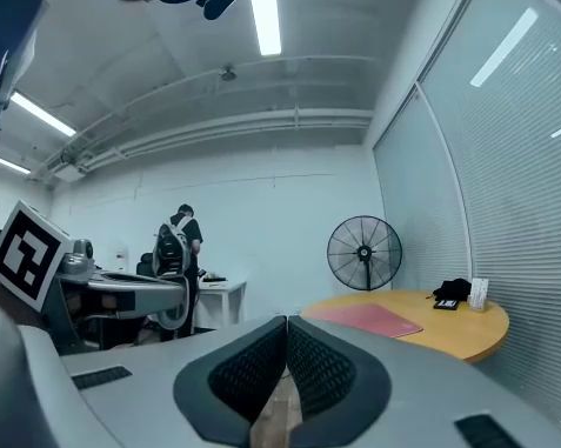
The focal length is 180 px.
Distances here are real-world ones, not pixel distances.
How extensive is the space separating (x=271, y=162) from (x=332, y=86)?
1.448 meters

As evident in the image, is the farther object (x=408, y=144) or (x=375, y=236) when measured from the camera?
(x=375, y=236)

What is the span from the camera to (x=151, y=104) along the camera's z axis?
2.253m

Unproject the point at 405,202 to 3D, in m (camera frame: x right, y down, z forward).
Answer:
(1.169, -0.210, 1.445)

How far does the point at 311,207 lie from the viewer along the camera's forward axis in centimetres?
220.0

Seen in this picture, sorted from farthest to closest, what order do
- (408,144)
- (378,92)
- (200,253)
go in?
(200,253) → (378,92) → (408,144)

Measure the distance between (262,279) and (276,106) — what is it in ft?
7.796

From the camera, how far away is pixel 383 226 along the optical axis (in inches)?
62.25

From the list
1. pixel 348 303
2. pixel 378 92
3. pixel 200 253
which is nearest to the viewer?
pixel 348 303

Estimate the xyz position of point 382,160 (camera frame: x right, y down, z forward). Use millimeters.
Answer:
(1161, -741, 1792)

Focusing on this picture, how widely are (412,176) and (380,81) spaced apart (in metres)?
1.189

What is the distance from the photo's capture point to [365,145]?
7.185 ft

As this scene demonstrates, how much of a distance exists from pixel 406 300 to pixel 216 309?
83.44 inches

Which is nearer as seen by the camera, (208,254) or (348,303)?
(348,303)

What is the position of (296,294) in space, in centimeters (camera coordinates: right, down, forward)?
(19.1, 84.6, 202.4)

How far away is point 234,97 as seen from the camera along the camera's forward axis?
2356 millimetres

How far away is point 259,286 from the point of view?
82.31 inches

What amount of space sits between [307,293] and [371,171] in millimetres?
1750

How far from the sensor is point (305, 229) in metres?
2.155

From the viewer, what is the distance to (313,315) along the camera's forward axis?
79.3 centimetres

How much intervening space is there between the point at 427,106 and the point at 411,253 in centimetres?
124.5

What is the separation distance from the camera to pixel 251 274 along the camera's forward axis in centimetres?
212.8
